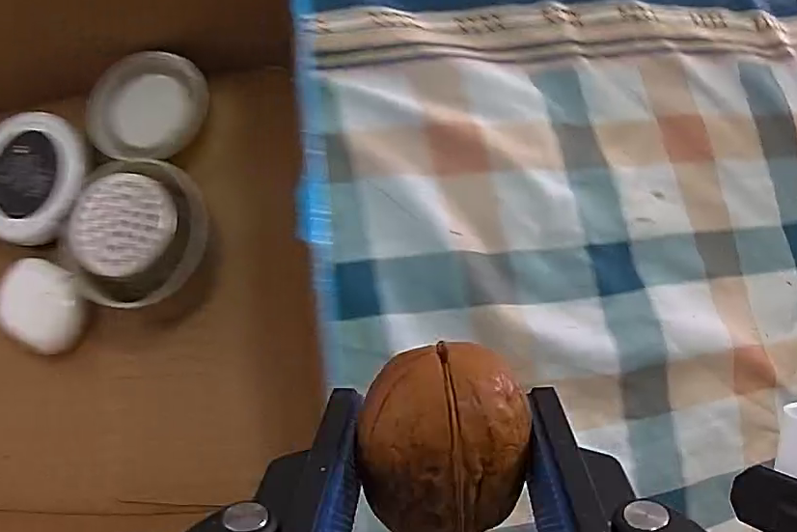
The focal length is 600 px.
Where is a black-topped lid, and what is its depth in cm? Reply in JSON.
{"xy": [28, 176], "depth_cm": 24.5}
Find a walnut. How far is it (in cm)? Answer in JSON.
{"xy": [443, 443], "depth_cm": 9.5}
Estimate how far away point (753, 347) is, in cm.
29.7
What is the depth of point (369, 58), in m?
0.309
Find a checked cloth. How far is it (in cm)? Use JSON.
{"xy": [629, 211], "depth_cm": 30.9}
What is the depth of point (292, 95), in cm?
29.6
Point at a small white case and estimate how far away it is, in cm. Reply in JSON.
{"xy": [42, 306], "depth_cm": 23.7}
